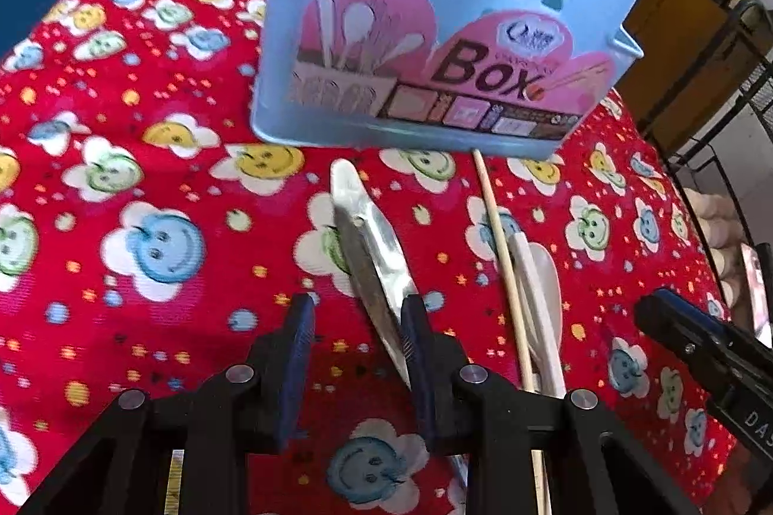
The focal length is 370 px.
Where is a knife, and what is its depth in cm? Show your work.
Position in the image: (369, 243)
Edge pixels: (352, 281), (406, 262)
Apparent size = sqrt((406 - 352)^2 + (281 - 262)^2) = 57 px
True size: about 2.2 cm
Distance = focal length * true size / apparent size = 370 * 2.2 / 57 = 14.3 cm
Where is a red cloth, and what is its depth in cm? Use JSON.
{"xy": [122, 61], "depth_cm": 17.8}
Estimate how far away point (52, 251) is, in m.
0.10
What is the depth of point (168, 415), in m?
0.06
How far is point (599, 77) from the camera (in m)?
0.15
